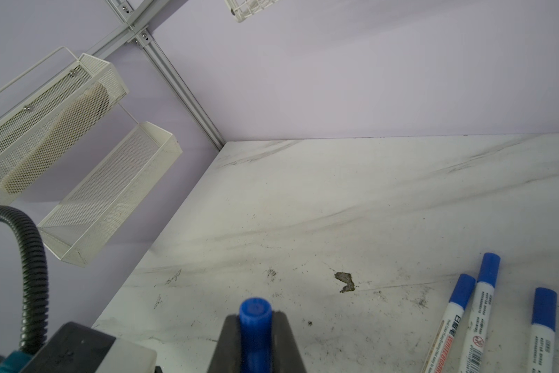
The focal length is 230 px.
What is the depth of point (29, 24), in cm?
47.8
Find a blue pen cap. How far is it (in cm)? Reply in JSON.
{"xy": [465, 284], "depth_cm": 25.3}
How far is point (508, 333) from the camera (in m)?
0.225
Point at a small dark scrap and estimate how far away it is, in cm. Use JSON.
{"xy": [342, 275], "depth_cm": 33.8}
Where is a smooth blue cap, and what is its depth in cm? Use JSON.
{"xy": [491, 258], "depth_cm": 25.5}
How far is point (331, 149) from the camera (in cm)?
50.3
